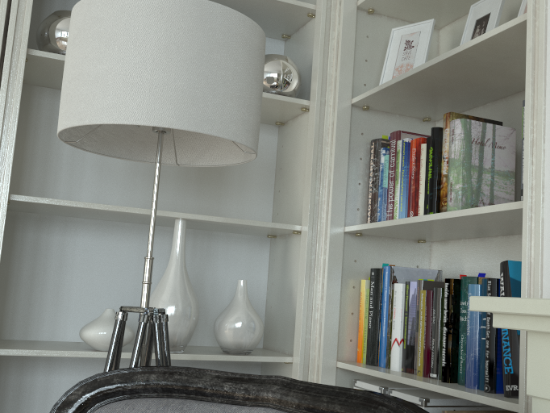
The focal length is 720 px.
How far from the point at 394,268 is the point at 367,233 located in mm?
187

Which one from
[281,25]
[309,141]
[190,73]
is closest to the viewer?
[190,73]

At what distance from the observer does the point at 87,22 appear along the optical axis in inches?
56.9

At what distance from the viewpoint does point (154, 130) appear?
1.57 m

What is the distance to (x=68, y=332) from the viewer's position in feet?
7.54

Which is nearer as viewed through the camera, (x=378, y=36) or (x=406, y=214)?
(x=406, y=214)

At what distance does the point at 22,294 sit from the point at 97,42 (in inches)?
44.0

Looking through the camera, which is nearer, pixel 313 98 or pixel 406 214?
pixel 406 214

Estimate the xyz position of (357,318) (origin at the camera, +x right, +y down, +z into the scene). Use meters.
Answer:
(0.26, 0.35, 2.22)

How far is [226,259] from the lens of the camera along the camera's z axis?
2.51 metres

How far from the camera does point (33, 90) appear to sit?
2.33 metres

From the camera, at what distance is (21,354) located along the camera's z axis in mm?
1935

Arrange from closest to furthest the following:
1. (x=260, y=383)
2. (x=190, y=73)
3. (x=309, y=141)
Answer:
(x=260, y=383) → (x=190, y=73) → (x=309, y=141)

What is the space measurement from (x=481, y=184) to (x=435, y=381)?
515 millimetres

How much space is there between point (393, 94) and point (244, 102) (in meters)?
0.77

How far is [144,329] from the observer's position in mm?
1476

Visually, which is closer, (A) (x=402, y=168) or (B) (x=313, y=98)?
(A) (x=402, y=168)

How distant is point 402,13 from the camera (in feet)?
7.61

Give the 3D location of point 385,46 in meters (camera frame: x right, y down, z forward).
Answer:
(0.36, -0.53, 2.35)

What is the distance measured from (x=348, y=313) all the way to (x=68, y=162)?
1.02 m

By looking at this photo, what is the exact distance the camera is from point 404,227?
1971mm

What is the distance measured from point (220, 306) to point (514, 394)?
1.22 meters

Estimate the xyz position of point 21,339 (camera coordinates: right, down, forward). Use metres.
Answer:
(-0.78, 0.41, 2.25)
